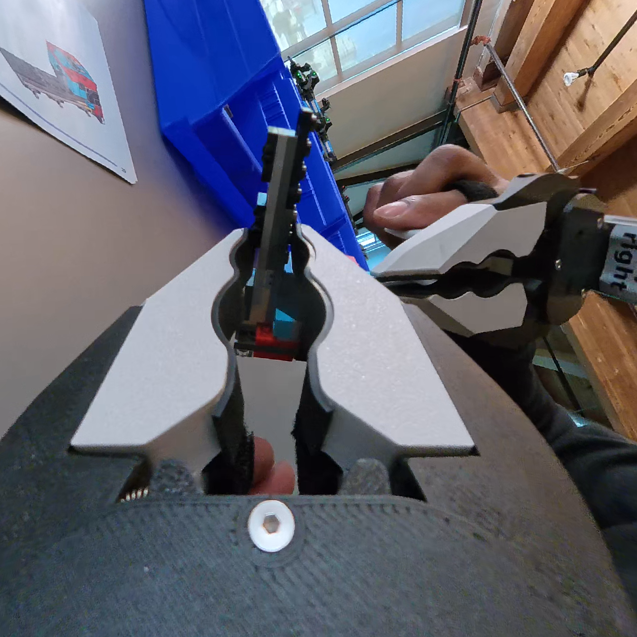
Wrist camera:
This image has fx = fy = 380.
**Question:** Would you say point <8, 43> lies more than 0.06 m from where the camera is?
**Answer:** yes

